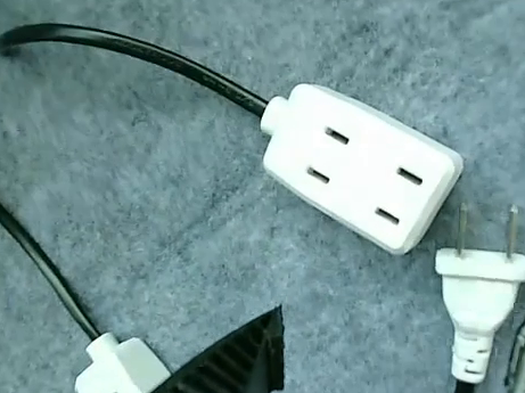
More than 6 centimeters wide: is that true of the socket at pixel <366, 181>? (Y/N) N
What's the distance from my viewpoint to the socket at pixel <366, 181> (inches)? approx. 5.4 inches
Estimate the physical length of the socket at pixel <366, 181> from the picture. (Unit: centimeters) approx. 5.7 centimeters
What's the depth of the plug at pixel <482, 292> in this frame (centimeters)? approx. 14.3 centimeters
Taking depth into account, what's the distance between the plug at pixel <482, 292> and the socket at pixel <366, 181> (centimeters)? approx. 4.5 centimeters
